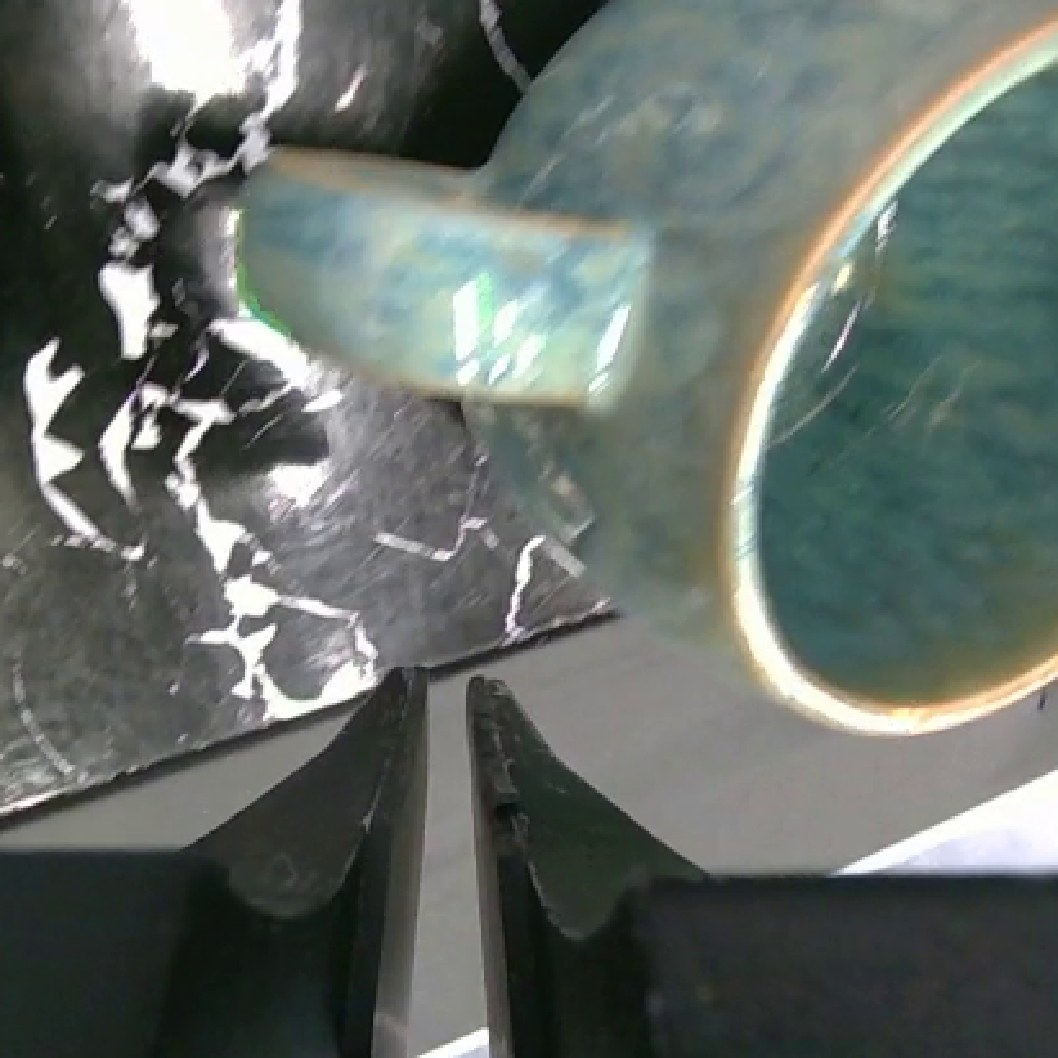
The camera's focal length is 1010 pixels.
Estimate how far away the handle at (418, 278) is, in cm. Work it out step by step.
Actual span ≈ 4.3 cm
Opposite edges: (237, 247), (638, 316)
Apparent span = sqrt((638 - 237)^2 + (316 - 247)^2) = 407 px
Depth = focal length * actual span / apparent span = 1010 * 4.3 / 407 = 10.7 cm
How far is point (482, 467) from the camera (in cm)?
19.4
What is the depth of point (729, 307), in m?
0.101
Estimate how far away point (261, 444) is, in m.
0.176
